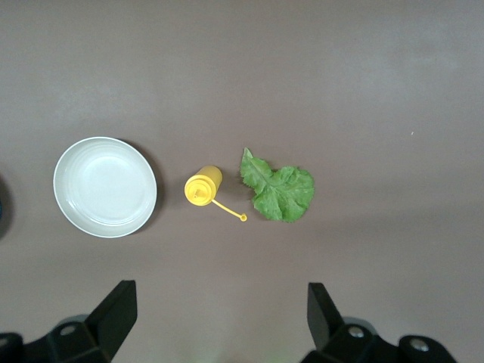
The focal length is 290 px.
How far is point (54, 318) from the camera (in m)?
0.64
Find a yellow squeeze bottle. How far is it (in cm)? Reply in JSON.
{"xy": [203, 187], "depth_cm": 42.6}
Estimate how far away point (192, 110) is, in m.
0.55
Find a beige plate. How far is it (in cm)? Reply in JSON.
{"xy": [104, 187], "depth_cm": 57.6}
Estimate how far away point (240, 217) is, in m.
0.55
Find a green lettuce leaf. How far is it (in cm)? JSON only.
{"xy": [280, 191], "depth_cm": 56.4}
